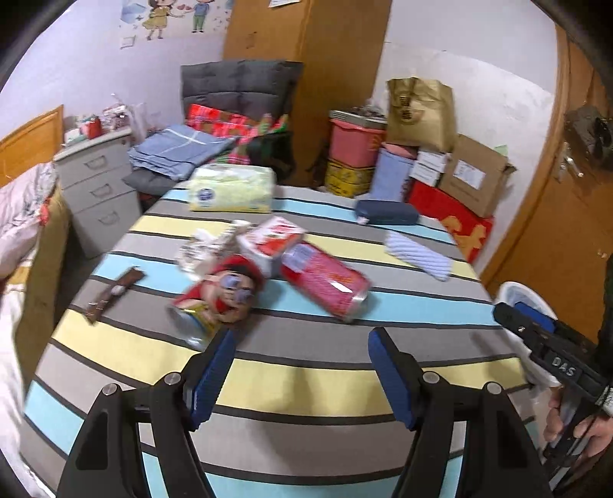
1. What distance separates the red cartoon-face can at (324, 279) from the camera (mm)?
214mm
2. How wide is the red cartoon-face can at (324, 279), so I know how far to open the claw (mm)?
45mm
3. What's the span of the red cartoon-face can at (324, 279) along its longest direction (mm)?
89mm
